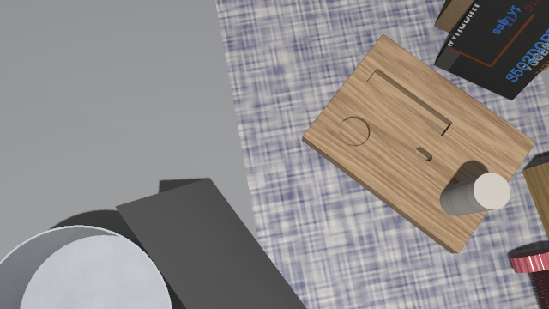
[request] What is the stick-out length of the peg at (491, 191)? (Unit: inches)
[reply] 2.2 in
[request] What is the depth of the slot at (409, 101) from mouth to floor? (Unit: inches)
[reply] 0.3 in
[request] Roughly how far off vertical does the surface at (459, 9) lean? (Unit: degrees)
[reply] 0 degrees
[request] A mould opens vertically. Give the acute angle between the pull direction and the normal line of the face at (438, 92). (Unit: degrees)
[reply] 0 degrees
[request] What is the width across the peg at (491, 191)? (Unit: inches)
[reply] 0.8 in
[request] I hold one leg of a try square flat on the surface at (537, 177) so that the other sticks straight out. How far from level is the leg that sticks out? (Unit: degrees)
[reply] 0 degrees
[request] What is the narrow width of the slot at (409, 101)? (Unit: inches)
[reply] 0.5 in
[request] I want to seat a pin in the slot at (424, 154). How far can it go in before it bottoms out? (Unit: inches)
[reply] 0.4 in
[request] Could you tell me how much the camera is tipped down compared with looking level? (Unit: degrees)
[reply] 79 degrees
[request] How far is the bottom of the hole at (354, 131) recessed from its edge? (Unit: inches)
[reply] 0.2 in
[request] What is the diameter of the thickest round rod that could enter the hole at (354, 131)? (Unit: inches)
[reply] 0.8 in
